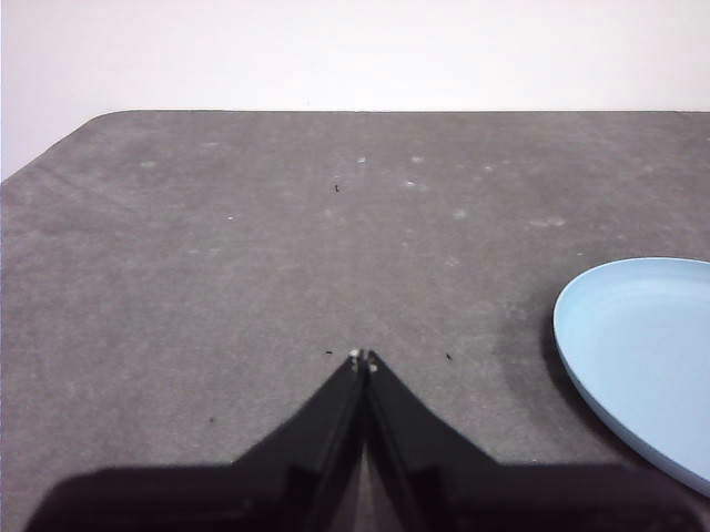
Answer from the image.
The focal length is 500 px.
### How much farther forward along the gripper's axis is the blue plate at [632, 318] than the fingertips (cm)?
18.2 centimeters from the fingertips.

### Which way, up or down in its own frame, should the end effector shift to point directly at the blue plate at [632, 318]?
Move the gripper down.

